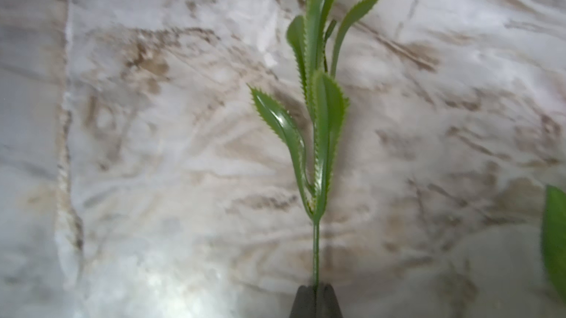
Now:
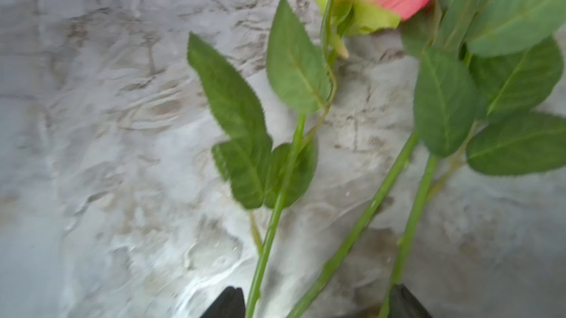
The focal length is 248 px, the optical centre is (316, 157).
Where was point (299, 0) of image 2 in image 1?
[544, 119]
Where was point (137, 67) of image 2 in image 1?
[271, 165]
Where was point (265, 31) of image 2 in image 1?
[496, 158]
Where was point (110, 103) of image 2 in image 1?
[216, 224]
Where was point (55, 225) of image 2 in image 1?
out of view
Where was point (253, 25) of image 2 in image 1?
[475, 141]
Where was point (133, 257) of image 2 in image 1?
out of view
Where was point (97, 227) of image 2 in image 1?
out of view
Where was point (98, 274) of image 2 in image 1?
out of view
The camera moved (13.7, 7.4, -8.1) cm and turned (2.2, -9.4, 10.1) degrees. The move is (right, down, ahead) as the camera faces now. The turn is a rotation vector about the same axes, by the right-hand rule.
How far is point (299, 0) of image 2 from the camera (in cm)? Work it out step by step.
Same point in image 1: (544, 119)
Lens distortion: small, but non-square pixels can throw off triangulation
Estimated depth ≈ 18.2 cm
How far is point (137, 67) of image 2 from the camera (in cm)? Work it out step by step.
Same point in image 1: (271, 165)
Lens distortion: small, but non-square pixels can throw off triangulation
Estimated depth ≈ 19.1 cm
